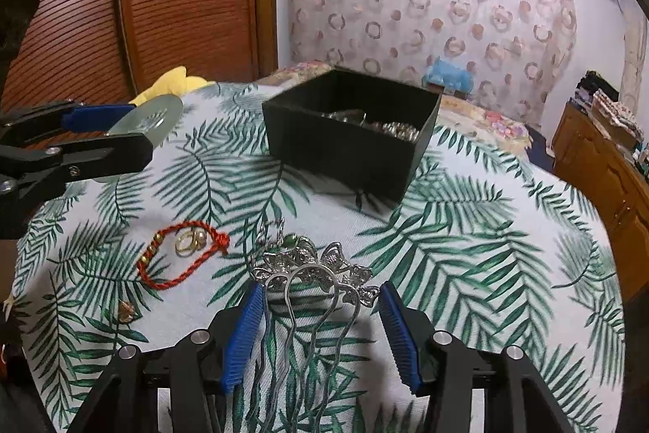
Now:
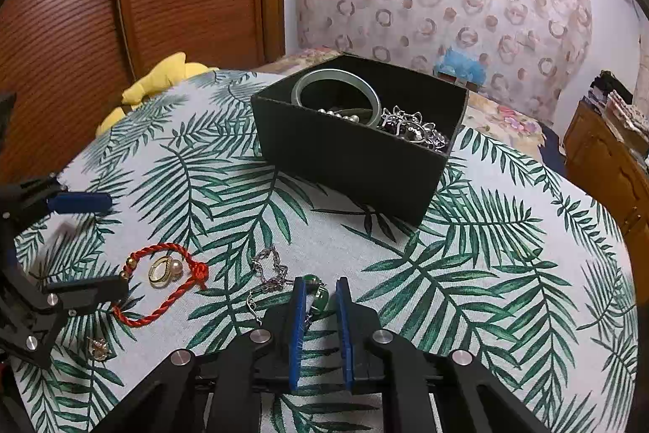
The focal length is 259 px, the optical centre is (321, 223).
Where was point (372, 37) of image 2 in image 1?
[362, 50]
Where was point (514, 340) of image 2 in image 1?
[489, 291]
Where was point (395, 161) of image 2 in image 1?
[377, 148]
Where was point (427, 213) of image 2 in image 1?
[408, 193]
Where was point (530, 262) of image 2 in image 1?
[501, 231]
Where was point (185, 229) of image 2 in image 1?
[207, 210]
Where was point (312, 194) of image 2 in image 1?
[313, 181]
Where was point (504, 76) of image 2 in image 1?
[492, 82]
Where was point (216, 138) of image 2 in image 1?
[227, 140]
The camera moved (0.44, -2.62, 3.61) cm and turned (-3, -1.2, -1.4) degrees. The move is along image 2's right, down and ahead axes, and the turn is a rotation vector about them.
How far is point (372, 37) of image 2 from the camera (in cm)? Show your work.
In image 1: (362, 50)
Lens distortion: too large to triangulate
Depth ~ 161.0 cm
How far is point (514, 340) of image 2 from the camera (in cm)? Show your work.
In image 1: (489, 291)
Lens distortion: too large to triangulate
Depth ~ 10.6 cm
